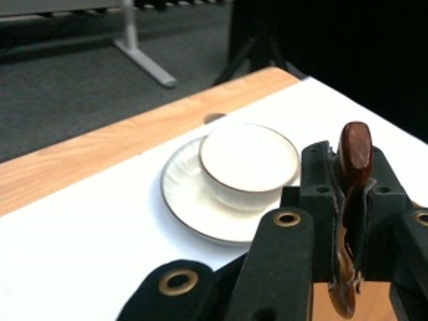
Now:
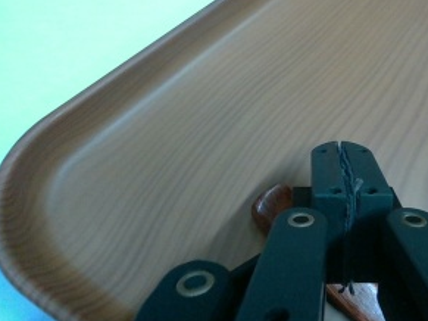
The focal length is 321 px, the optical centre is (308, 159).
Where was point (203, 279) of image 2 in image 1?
on the gripper
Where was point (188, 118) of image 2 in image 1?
out of view
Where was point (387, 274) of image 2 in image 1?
on the gripper
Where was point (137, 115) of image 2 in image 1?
out of view
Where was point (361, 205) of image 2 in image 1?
moved
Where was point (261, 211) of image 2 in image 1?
out of view
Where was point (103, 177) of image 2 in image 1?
out of view
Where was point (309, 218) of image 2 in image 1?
on the gripper
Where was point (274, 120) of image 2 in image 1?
out of view
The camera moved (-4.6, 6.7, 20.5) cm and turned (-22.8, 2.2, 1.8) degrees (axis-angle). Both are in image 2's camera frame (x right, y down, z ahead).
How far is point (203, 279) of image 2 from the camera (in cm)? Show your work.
Match in image 1: it moves with the camera, so can't triangulate
Depth by eye ≈ 5.7 cm
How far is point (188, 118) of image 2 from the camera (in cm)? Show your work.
Match in image 1: out of view, so can't triangulate
Depth by eye ≈ 11.3 cm
